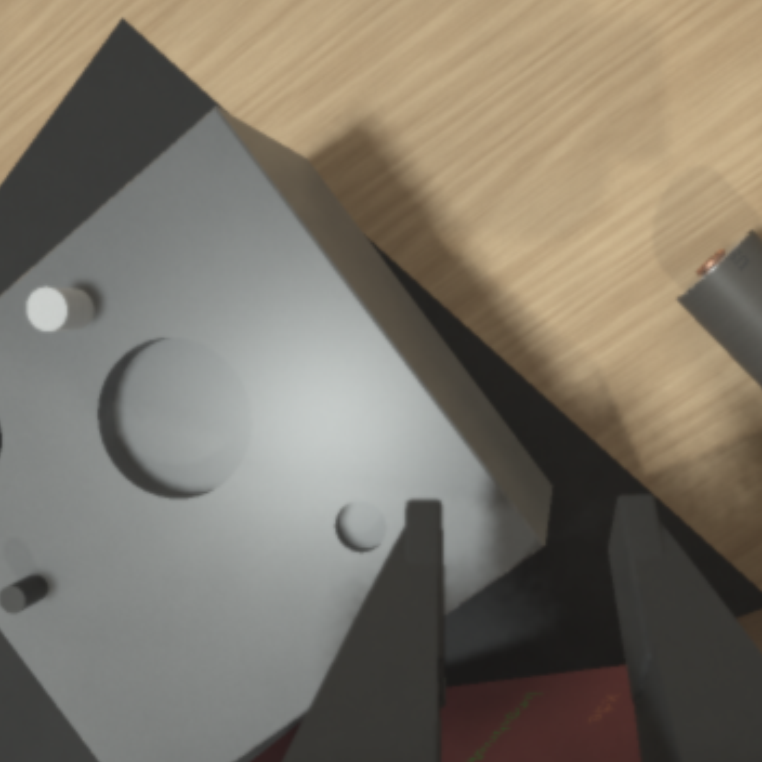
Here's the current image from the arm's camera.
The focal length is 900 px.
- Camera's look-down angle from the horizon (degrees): 77
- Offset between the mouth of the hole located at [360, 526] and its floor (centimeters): 0.3
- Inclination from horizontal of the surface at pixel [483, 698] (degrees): 90
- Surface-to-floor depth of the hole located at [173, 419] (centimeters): 0.6
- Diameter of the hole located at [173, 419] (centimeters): 3.0
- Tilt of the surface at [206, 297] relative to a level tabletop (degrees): 0
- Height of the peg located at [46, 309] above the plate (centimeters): 0.9
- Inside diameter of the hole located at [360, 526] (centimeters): 0.9
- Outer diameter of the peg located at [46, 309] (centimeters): 0.8
